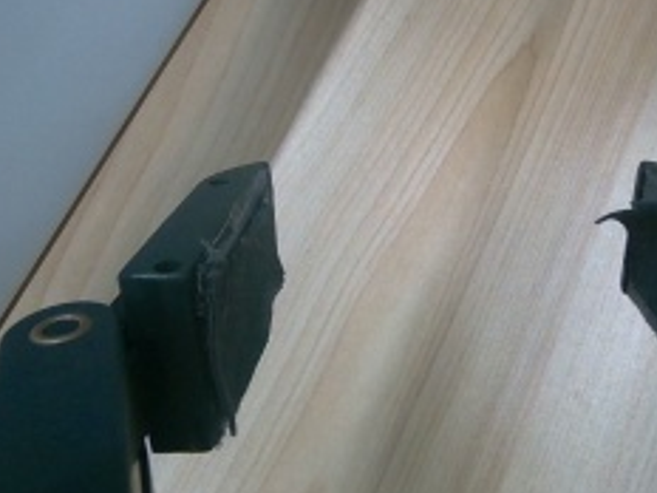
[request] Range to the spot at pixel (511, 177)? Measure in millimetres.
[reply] 173
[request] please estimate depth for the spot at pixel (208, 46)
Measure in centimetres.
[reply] 19.3
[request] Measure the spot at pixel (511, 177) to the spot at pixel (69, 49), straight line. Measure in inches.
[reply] 4.6
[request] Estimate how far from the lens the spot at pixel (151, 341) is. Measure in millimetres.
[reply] 72
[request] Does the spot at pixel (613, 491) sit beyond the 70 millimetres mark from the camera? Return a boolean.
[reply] True
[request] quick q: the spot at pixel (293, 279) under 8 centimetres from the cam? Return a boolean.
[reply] False
